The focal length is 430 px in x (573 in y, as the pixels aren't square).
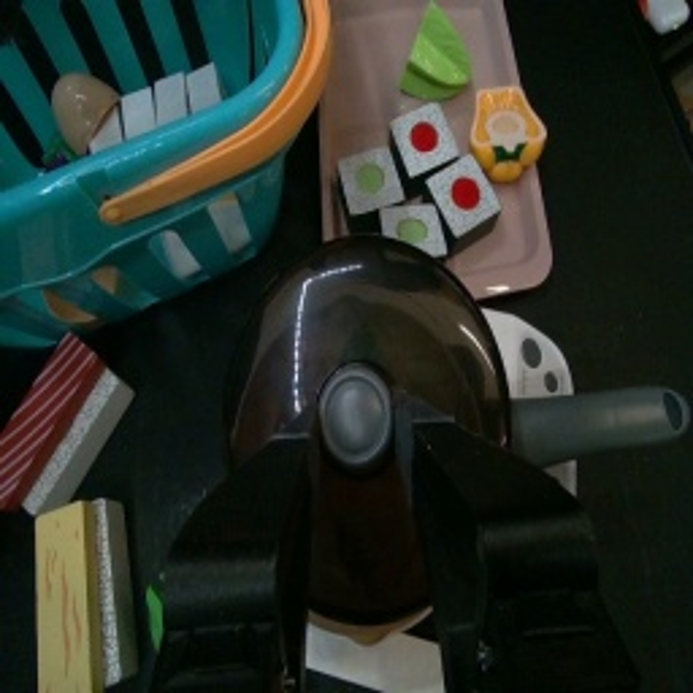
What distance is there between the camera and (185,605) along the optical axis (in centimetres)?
6.9

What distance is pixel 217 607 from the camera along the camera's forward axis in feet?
0.23

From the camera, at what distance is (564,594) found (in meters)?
0.07

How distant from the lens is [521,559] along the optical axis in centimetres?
7.1

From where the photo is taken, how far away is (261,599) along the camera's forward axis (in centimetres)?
7.0

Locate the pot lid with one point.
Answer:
(369,366)

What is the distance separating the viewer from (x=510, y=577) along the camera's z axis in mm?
71

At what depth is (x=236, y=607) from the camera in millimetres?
69
